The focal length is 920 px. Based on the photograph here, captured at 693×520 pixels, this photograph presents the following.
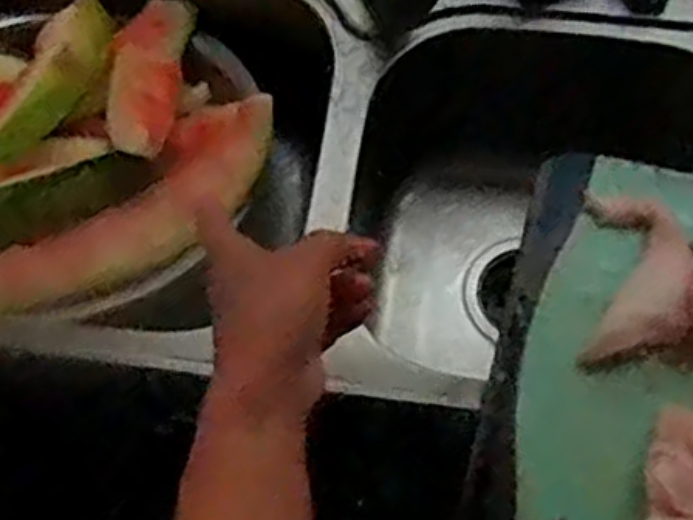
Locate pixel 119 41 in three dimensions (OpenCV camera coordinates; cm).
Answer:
(-19.8, -19.0, 80.6)

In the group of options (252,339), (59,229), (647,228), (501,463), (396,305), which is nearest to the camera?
(252,339)

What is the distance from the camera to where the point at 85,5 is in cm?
82.1

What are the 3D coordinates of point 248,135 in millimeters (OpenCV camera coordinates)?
(-77, -98, 727)

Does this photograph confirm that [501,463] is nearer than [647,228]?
Yes

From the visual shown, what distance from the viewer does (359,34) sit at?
760mm

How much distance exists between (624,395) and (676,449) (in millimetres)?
44

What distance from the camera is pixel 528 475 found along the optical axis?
53.4 centimetres

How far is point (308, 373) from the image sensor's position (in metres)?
0.427

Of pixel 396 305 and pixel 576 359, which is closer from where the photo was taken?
pixel 576 359

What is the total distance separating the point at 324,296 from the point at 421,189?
18.72 inches

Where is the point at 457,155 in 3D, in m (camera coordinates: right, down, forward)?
(0.107, -0.101, 0.898)

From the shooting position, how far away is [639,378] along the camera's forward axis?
571 mm

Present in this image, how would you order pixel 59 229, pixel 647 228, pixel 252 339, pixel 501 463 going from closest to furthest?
pixel 252 339 → pixel 501 463 → pixel 647 228 → pixel 59 229

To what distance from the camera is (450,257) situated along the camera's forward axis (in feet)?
2.755

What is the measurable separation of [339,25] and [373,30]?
0.094 feet

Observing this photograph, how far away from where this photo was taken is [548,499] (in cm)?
53.0

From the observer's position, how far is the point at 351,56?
0.747m

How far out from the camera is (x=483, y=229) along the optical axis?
33.99 inches

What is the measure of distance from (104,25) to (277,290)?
472 mm

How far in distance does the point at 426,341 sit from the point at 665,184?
0.861 feet

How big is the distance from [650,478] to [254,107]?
0.400 metres
